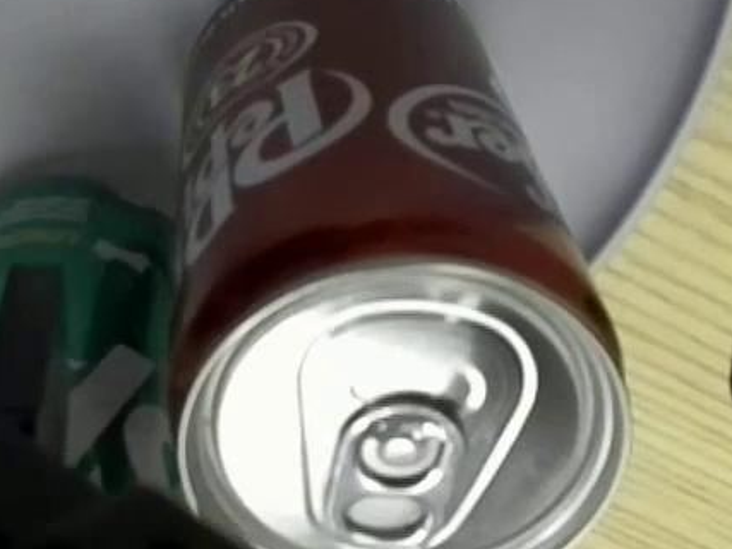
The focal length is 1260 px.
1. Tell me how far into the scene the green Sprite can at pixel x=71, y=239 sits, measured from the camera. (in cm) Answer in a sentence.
Looking through the camera, the green Sprite can at pixel x=71, y=239 is about 22.4 cm away.
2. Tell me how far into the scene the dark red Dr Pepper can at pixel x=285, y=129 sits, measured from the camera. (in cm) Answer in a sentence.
Looking through the camera, the dark red Dr Pepper can at pixel x=285, y=129 is about 17.4 cm away.
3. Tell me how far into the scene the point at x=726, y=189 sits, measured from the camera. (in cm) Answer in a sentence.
Looking through the camera, the point at x=726, y=189 is about 26.0 cm away.
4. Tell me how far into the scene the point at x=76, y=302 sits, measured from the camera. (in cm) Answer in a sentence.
Looking through the camera, the point at x=76, y=302 is about 20.8 cm away.
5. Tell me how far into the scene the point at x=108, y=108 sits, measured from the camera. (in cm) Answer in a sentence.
Looking through the camera, the point at x=108, y=108 is about 23.9 cm away.
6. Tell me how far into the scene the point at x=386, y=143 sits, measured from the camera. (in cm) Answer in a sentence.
Looking through the camera, the point at x=386, y=143 is about 16.4 cm away.
